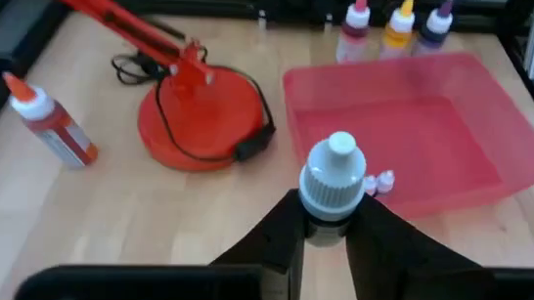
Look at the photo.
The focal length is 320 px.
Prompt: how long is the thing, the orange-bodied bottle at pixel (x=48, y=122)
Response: 11.7 centimetres.

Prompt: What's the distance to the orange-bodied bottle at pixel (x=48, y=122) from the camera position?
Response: 29.0 centimetres.

